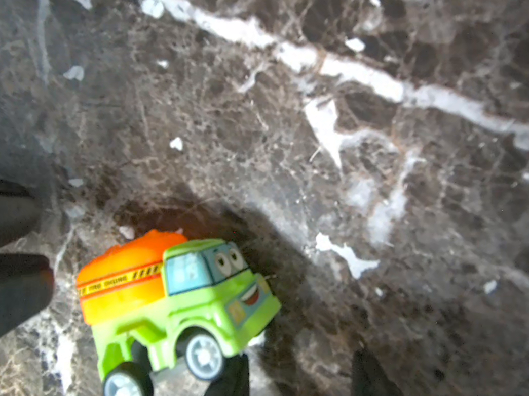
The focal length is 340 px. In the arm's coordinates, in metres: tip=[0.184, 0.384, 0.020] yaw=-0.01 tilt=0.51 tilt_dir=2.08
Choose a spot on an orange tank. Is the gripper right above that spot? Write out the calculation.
Orange tank: pixel (127, 275)
Where the gripper would land: (303, 350)
Error right in the picture: about -0.041 m
Error up in the picture: about 0.025 m
Picture right, in the arm's axes = (cos(yaw), sin(yaw)) = (cos(-0.01), sin(-0.01)) = (1.000, -0.010)
Picture up, in the arm's axes = (-sin(yaw), cos(yaw)) = (0.010, 1.000)
Move = error right * picture right + error up * picture up = -0.041 * (1.000, -0.010) + 0.025 * (0.010, 1.000) = (-0.041, 0.025) m
New position = tip + move = (0.184, 0.384) + (-0.041, 0.025) = (0.143, 0.409) m
Length of the move = sqrt((-0.041)^2 + 0.025^2) = 0.048 m
Lined up (within 0.02 m)? 0.048 >= 0.02, so no
